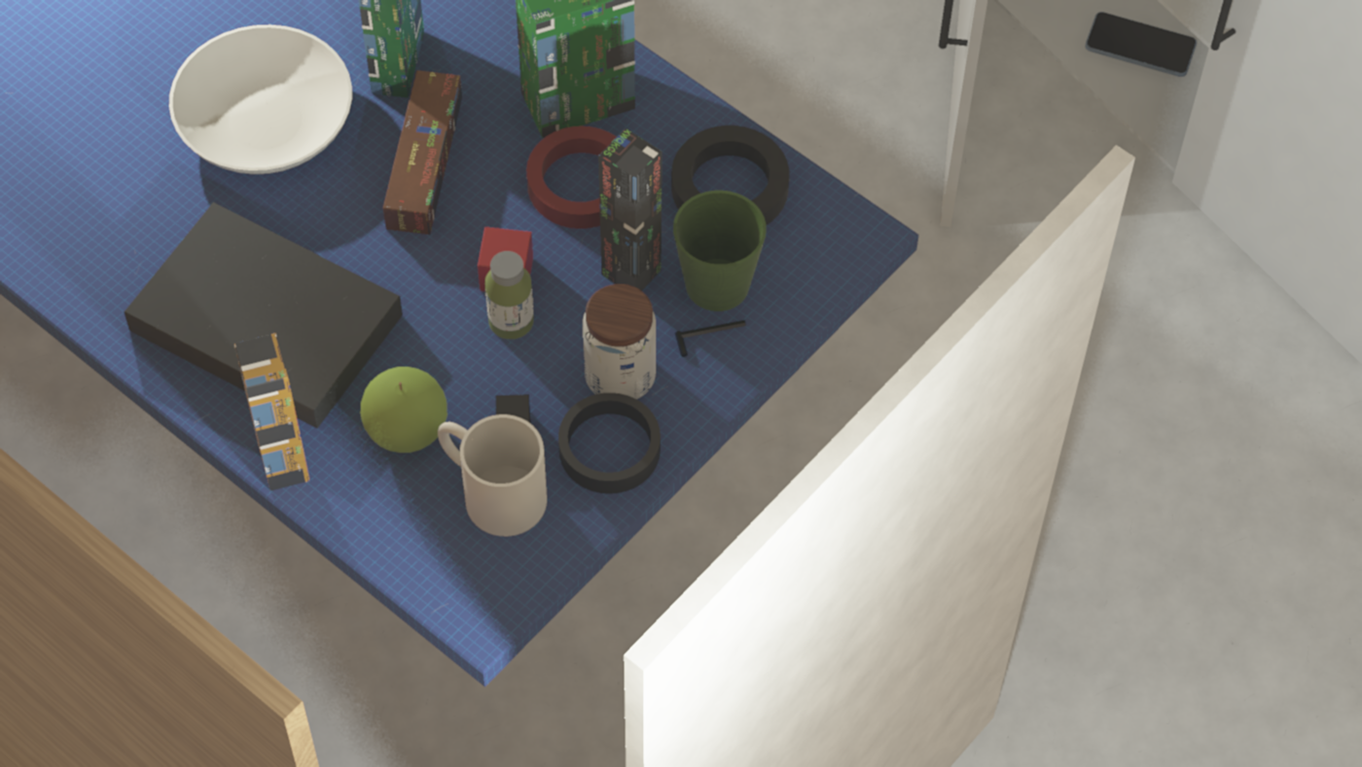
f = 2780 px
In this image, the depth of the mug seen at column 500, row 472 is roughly 2.5 m.
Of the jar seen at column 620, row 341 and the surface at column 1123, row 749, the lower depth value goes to the jar seen at column 620, row 341.
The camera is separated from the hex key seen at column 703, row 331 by 2.6 m.
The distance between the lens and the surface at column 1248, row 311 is 3.7 m.
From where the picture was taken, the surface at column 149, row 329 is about 2.6 m away.
